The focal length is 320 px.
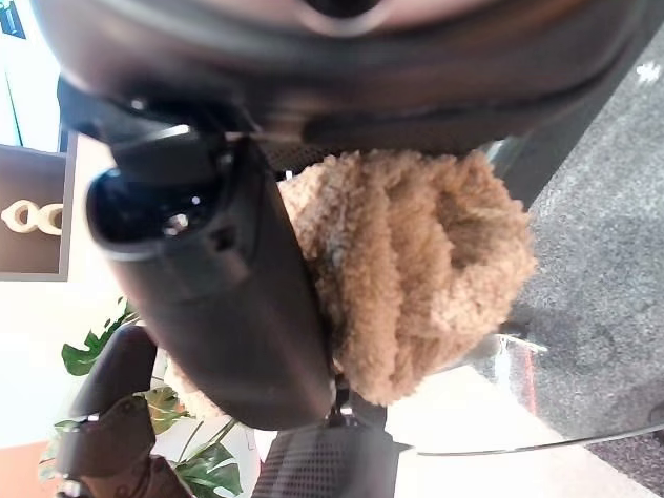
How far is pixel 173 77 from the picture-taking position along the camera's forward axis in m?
0.055

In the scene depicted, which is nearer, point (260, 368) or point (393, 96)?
point (393, 96)

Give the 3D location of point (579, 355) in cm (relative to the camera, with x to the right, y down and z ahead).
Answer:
(35.9, 15.5, 45.4)

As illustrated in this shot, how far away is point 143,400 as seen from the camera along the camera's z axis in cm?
15.4

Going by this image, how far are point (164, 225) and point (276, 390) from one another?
0.173ft

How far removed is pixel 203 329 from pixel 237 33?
58 mm

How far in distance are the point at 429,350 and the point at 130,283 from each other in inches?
2.97

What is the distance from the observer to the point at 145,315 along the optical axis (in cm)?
7.1

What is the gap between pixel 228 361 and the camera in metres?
0.080

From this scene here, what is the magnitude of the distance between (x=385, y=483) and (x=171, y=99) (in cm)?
18.8

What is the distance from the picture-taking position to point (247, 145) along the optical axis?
0.213 feet

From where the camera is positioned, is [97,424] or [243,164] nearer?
[243,164]

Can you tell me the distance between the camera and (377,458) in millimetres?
161

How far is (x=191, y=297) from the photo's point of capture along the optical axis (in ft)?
0.217

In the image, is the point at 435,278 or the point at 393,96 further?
the point at 435,278

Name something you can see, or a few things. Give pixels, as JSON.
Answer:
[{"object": "cloth", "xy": [417, 271]}]

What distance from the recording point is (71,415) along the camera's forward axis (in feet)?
0.439

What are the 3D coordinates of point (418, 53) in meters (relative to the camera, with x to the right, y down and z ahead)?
(0.014, -0.031, 0.051)
